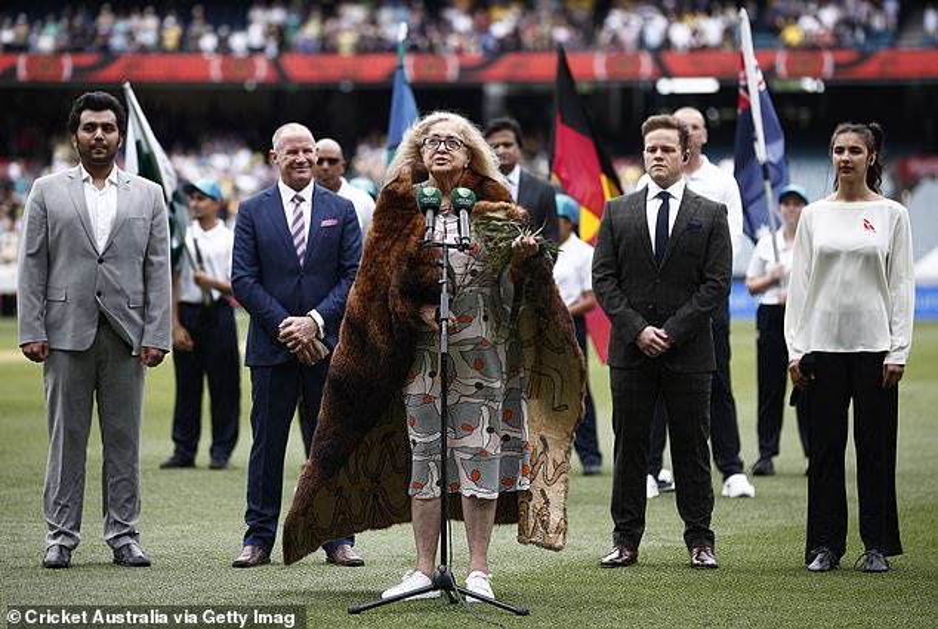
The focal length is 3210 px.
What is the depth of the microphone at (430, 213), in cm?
1306.2
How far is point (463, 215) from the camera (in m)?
13.125
